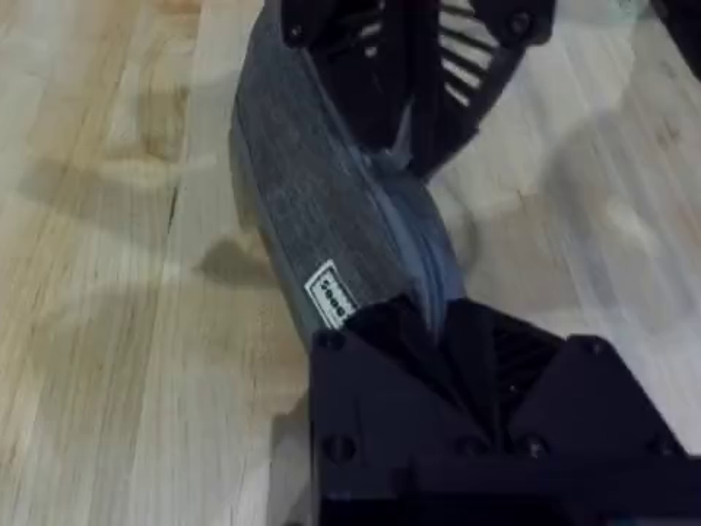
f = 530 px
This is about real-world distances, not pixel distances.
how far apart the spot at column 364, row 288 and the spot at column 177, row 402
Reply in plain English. The distance separating the spot at column 364, row 288 and the spot at column 177, row 402 is roughly 103 millimeters.
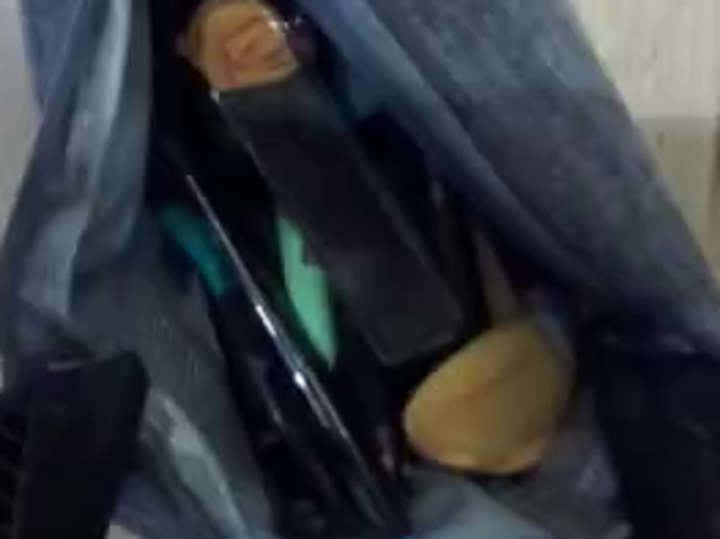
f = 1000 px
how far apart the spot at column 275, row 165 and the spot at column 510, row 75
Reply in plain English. The distance separating the spot at column 275, row 165 and the spot at column 510, row 75 is roughly 58 millimeters.
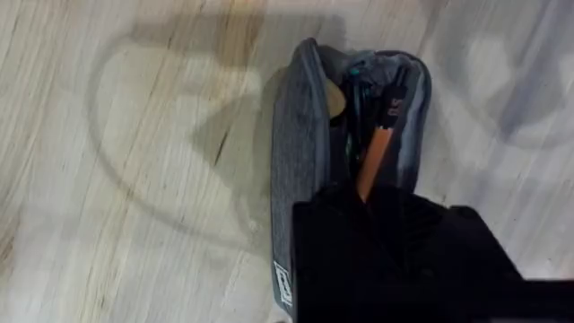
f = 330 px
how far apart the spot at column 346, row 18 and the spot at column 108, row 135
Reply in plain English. The distance separating the spot at column 346, row 18 and the spot at column 108, row 135 is roughly 216 millimeters.
